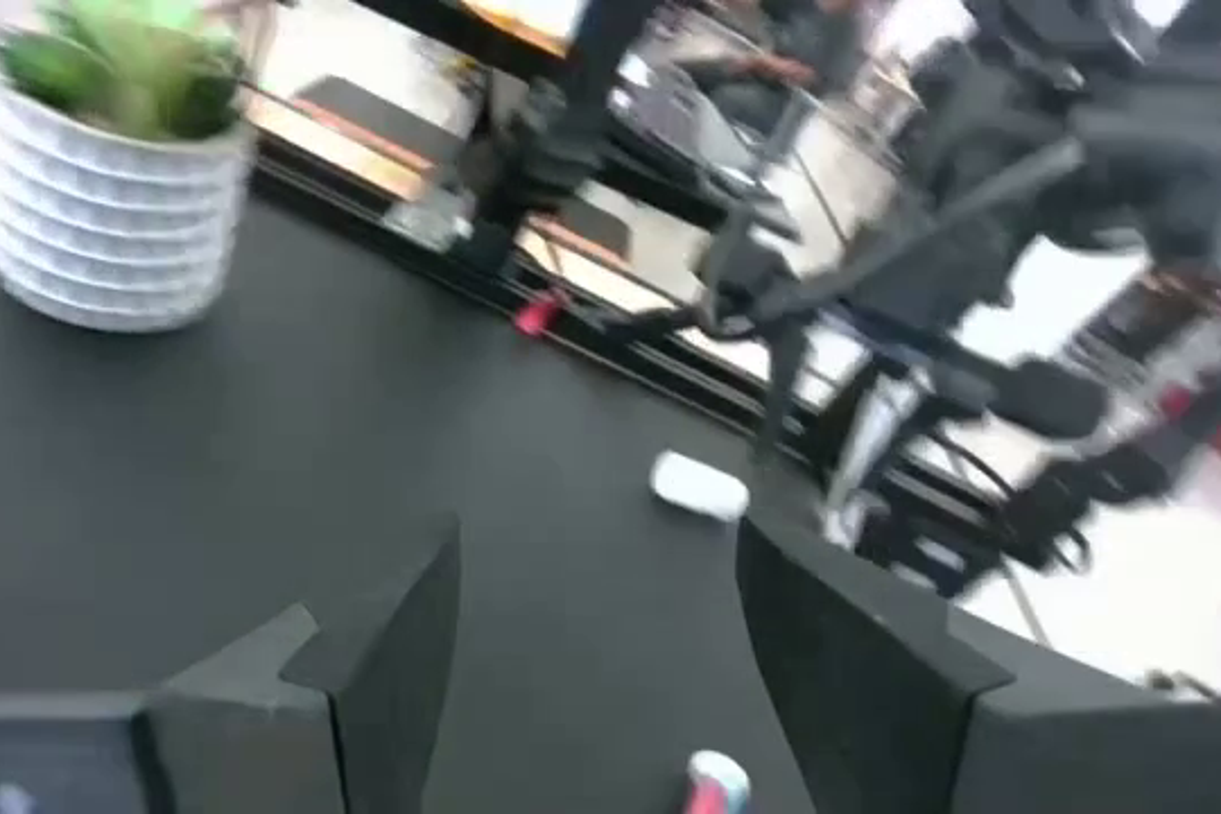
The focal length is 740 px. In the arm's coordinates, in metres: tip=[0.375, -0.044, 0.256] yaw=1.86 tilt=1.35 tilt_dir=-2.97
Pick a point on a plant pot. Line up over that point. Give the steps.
Plant pot: at (105, 211)
Going straight down, the gripper lands: below the picture
Error right in the picture: about -0.187 m
Error up in the picture: about 0.288 m
Picture right, in the arm's axes = (cos(yaw), sin(yaw)) = (cos(1.86), sin(1.86)) = (-0.285, 0.958)
Picture up, in the arm's axes = (-sin(yaw), cos(yaw)) = (-0.958, -0.285)
Move = error right * picture right + error up * picture up = -0.187 * (-0.285, 0.958) + 0.288 * (-0.958, -0.285) = (-0.223, -0.261) m
New position = tip + move = (0.375, -0.044) + (-0.223, -0.261) = (0.152, -0.305) m
Length of the move = sqrt((-0.223)^2 + (-0.261)^2) = 0.343 m
Lined up before moving (within 0.02 m)? 0.343 >= 0.02, so no
